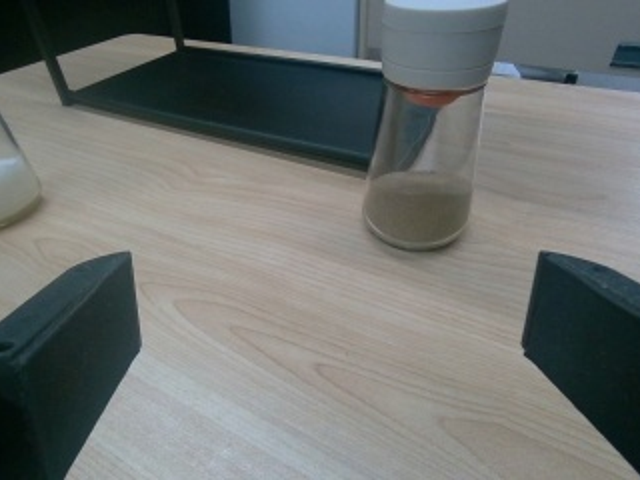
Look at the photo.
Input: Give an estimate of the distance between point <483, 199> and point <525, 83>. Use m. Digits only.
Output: 0.276
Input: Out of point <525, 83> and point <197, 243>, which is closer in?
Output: point <197, 243>
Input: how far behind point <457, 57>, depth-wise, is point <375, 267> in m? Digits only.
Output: 0.068
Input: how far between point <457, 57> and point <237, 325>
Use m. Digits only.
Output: 0.174
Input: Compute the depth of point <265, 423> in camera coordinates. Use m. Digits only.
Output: 0.192
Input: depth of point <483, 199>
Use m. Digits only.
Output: 0.336
